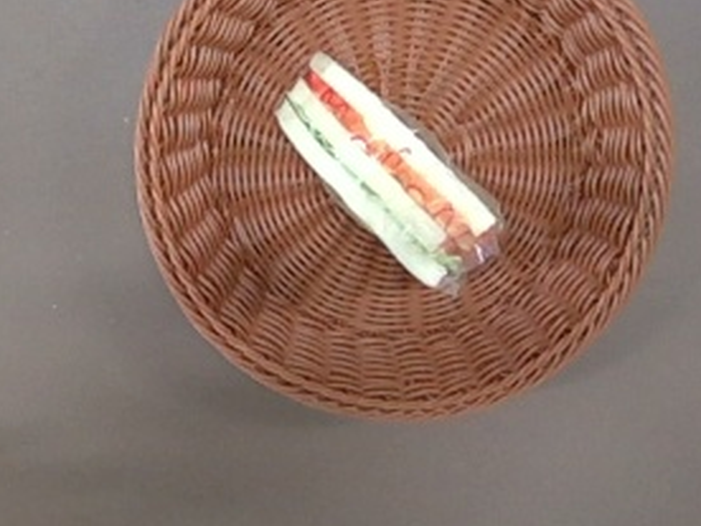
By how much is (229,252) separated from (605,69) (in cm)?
23.7

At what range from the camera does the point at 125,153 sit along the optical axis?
1.937 feet

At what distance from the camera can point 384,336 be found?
0.602 metres

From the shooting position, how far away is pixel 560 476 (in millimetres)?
643

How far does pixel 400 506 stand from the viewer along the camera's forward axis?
0.647 meters

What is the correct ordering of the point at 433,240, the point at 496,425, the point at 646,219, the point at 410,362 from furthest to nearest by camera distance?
the point at 496,425
the point at 410,362
the point at 646,219
the point at 433,240

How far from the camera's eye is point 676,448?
25.17 inches

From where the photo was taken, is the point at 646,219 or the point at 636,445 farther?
the point at 636,445

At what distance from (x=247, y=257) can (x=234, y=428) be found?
4.62 inches

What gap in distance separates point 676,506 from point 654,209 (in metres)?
0.224

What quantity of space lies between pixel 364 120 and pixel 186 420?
23.8 cm

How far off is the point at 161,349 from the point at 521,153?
9.93 inches

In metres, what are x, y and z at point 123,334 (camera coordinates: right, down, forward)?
(-0.143, 0.045, 0.617)

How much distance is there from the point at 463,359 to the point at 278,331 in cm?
11.2

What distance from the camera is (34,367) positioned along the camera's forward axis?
2.038 ft

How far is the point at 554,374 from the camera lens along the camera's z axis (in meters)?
0.626

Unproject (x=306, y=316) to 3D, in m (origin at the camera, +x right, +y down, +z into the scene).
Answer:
(-0.027, 0.033, 0.600)

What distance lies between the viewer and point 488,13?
1.840ft

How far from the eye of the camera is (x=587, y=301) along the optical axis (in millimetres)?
565

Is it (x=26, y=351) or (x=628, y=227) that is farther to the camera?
(x=26, y=351)

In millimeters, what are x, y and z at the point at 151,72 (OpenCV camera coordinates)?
(-105, -99, 524)

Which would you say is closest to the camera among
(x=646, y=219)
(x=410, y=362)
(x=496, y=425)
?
(x=646, y=219)

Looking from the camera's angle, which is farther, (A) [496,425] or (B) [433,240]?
(A) [496,425]
